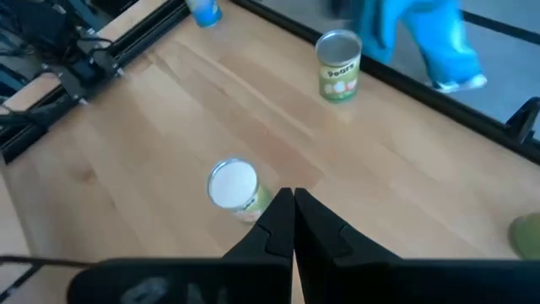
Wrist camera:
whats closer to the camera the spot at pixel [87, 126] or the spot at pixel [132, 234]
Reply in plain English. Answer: The spot at pixel [132, 234] is closer.
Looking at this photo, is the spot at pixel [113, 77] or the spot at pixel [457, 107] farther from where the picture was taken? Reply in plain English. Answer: That would be the spot at pixel [113, 77].
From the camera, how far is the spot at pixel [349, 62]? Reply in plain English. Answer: Roughly 39.4cm.
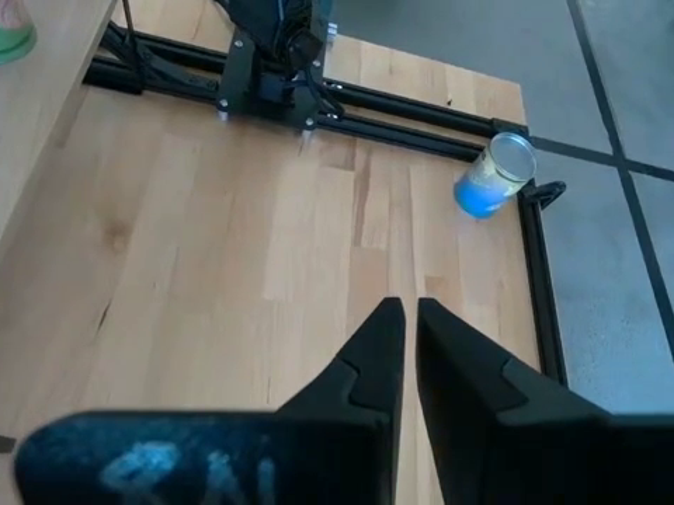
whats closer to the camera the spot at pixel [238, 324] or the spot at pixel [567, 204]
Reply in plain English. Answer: The spot at pixel [238, 324] is closer.
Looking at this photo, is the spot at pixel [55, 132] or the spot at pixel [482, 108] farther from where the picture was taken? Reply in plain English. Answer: That would be the spot at pixel [482, 108].
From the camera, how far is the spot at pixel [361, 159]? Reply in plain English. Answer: Roughly 60.5cm.
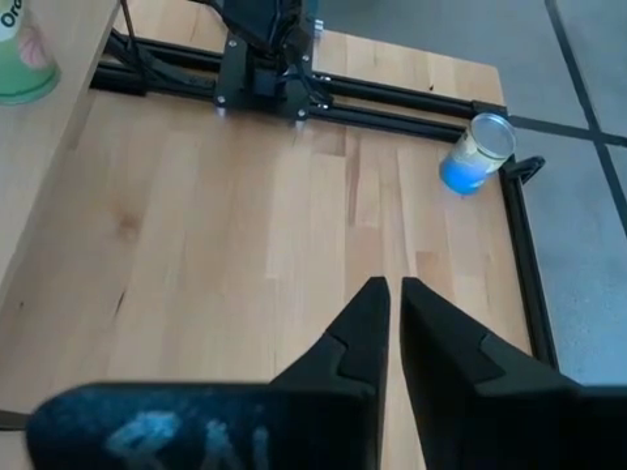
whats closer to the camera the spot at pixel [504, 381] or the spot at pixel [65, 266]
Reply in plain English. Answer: The spot at pixel [504, 381] is closer.
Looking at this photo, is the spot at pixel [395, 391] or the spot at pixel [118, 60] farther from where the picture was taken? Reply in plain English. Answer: That would be the spot at pixel [118, 60].
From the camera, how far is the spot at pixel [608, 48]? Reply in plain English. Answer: Roughly 236.8cm.
